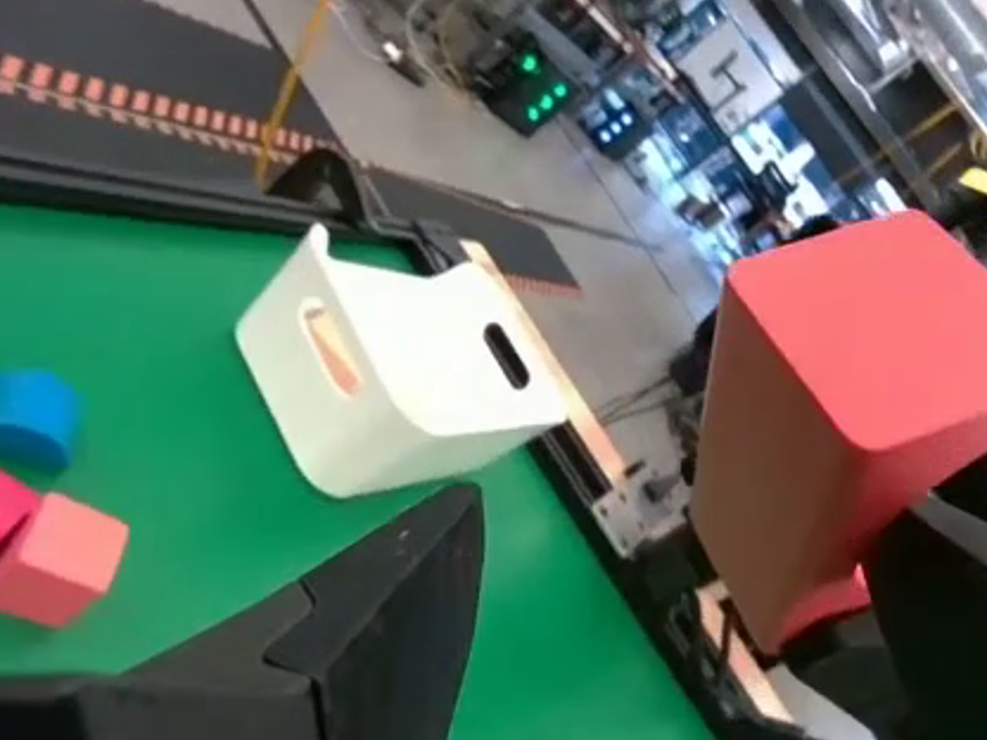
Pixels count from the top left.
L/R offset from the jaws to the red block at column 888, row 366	23 mm to the right
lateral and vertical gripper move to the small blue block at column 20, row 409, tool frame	228 mm to the left, 50 mm down
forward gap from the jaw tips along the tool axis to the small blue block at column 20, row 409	171 mm
